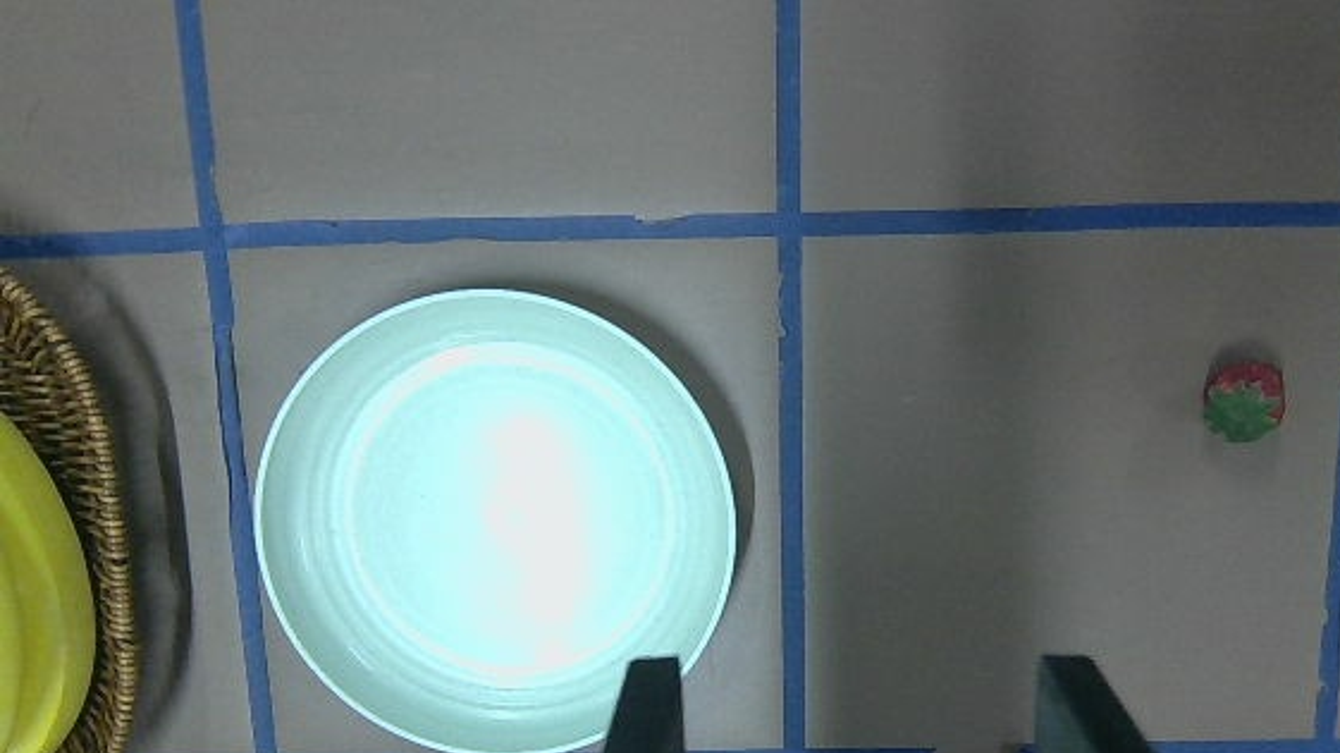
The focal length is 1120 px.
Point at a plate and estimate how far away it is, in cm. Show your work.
Position in the image: (495, 517)
Edges: (308, 665), (674, 376)
Apparent size = sqrt((674 - 308)**2 + (665 - 376)**2) = 466 px
Actual size ~ 19.8 cm
Distance from the camera = focal length * actual size / apparent size = 1120 * 19.8 / 466 = 47.6 cm
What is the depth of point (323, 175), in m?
0.46
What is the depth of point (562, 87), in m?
0.45
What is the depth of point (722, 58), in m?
0.45
